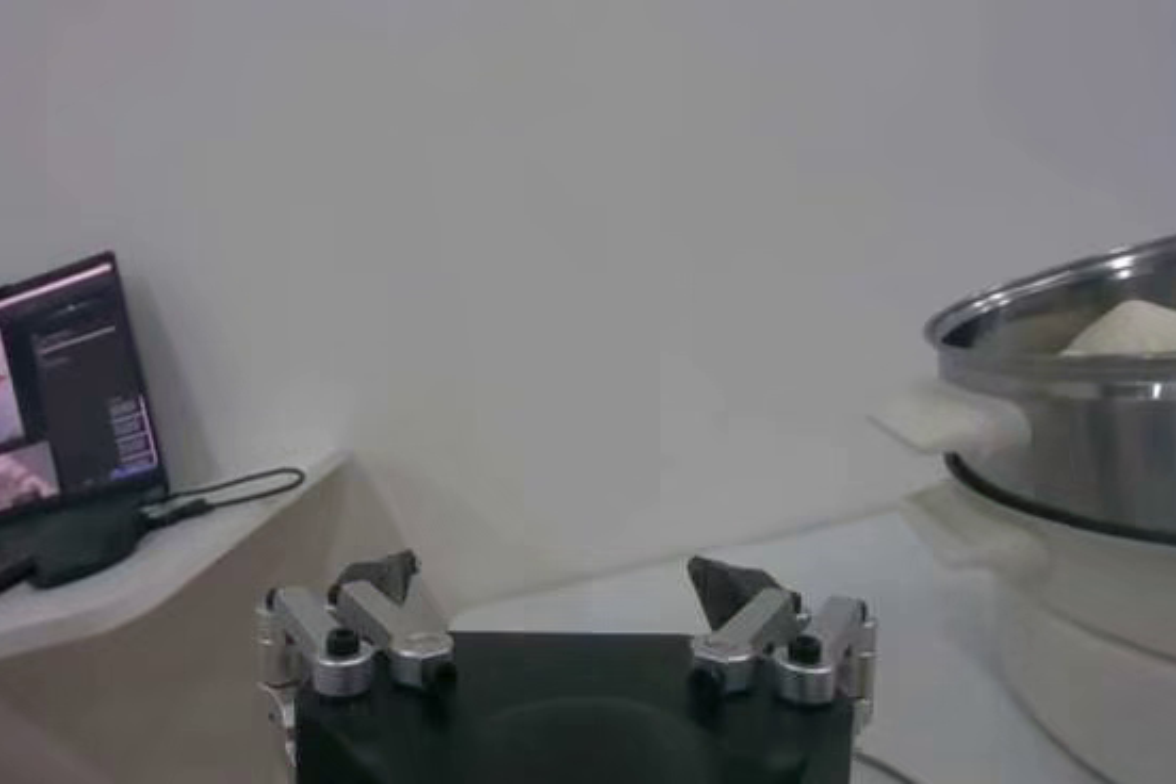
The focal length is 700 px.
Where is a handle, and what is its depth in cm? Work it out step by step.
Pixel: (938, 418)
Edge pixels: (874, 415), (1025, 421)
Span in the image = sqrt((1025 - 874)^2 + (421 - 415)^2) = 151 px
Real span ≈ 6.8 cm
Depth = focal length * real span / span in the image = 700 * 6.8 / 151 = 31.5 cm
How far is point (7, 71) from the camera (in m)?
0.705
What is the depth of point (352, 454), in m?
0.724
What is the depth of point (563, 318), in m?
0.674
